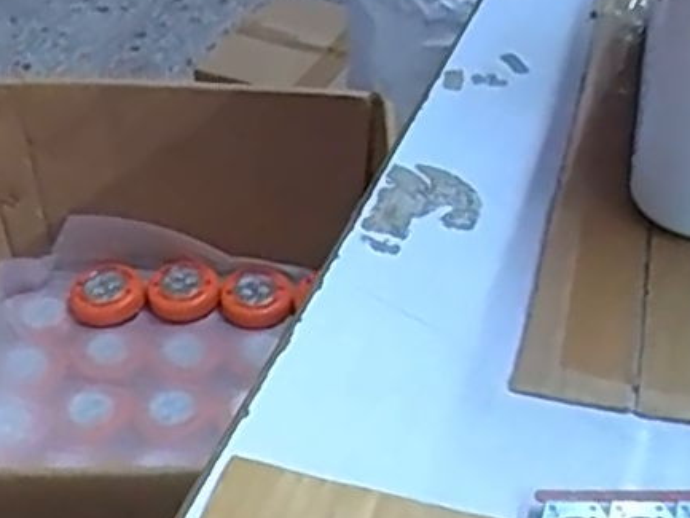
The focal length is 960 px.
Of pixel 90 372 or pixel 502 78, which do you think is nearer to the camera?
pixel 502 78

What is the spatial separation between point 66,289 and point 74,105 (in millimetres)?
179

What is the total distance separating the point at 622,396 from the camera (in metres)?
0.29

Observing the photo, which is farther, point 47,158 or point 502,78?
point 47,158

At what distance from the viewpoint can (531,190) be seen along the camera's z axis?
372 mm

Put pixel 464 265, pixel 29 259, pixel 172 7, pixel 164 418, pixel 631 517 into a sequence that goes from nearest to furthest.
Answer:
pixel 631 517 → pixel 464 265 → pixel 164 418 → pixel 29 259 → pixel 172 7

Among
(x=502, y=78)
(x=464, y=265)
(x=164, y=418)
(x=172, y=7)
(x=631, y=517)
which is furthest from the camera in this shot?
(x=172, y=7)

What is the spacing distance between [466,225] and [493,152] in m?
0.06

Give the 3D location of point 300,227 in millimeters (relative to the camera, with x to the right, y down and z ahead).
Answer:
(-41, -30, 903)

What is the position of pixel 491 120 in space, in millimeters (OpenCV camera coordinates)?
(66, -62, 428)

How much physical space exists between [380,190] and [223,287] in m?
0.57

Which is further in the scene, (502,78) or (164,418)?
(164,418)

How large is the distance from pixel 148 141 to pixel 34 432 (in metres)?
0.28

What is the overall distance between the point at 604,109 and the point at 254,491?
0.26 meters

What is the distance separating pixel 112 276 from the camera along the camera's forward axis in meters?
0.93

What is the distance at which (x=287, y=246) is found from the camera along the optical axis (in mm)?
913

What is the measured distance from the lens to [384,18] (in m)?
0.88

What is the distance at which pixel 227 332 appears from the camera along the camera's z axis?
2.976 feet

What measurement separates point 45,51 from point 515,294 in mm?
2050

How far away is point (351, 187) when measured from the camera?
34.19 inches

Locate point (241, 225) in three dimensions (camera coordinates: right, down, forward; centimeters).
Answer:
(-9.8, -3.2, 91.6)

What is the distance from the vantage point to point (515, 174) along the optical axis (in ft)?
1.25

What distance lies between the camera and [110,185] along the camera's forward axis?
2.969 feet
